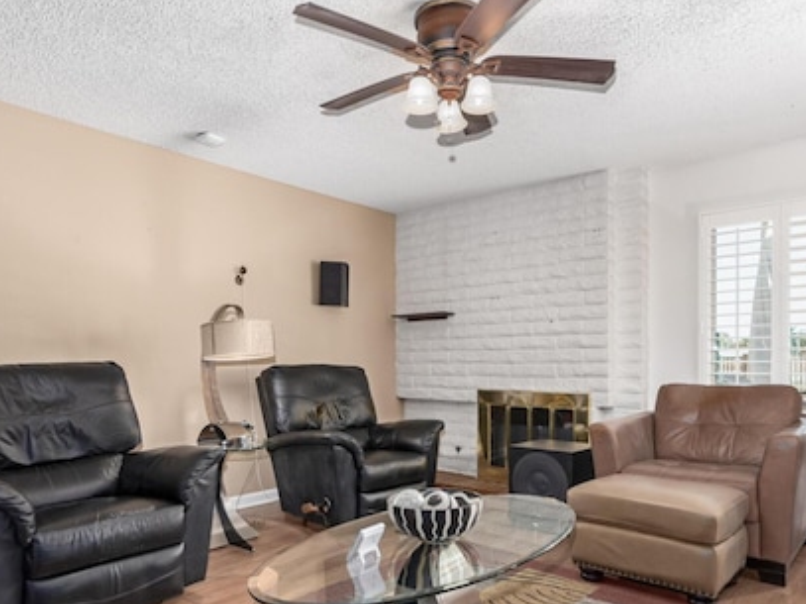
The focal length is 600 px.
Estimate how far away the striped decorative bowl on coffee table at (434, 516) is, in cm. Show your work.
Endpoints: (386, 508), (478, 520)
True span: about 29.8 cm
Apparent span = sqrt((478 - 386)^2 + (520 - 508)^2) = 93 px
Distance = focal length * true span / apparent span = 600 * 29.8 / 93 = 192.3 cm
